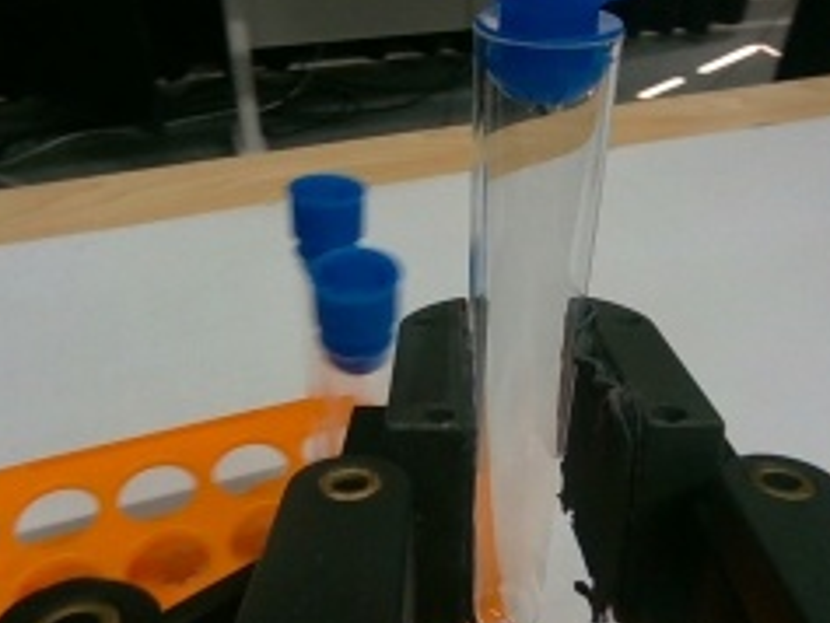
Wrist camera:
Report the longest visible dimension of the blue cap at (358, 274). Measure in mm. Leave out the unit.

23

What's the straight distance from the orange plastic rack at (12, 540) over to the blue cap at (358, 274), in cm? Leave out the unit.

10

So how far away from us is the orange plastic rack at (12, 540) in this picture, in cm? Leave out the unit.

17

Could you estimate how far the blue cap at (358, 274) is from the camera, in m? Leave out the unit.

0.14

